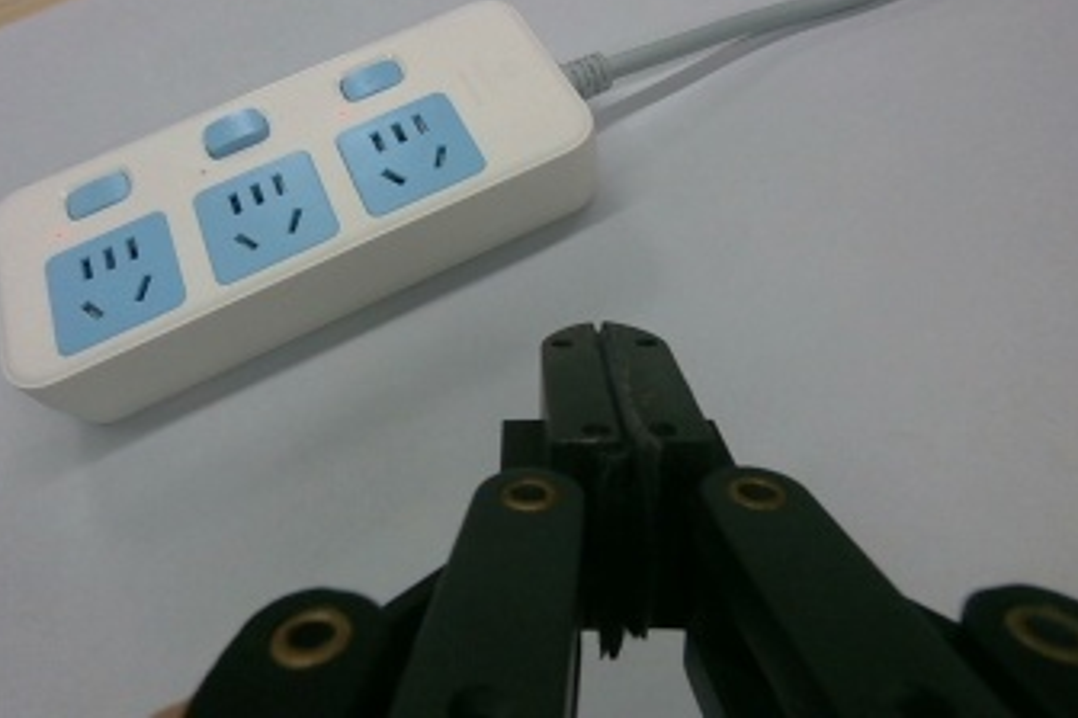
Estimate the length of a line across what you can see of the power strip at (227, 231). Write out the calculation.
Actual size ≈ 16.4 cm
Opposite edges: (2, 335), (565, 77)
Apparent size = √((565 − 2)² + (335 − 77)²) = 619 px
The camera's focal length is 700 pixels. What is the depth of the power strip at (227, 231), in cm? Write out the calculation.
Depth = focal length × actual size ÷ apparent size = 700 × 16.4 ÷ 619 = 18.5 cm
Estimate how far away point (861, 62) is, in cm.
22.9
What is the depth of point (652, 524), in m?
0.080
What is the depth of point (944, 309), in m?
0.185
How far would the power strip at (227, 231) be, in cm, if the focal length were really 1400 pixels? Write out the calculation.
Depth = focal length × actual size ÷ apparent size = 1400 × 16.4 ÷ 619 = 37.1 cm
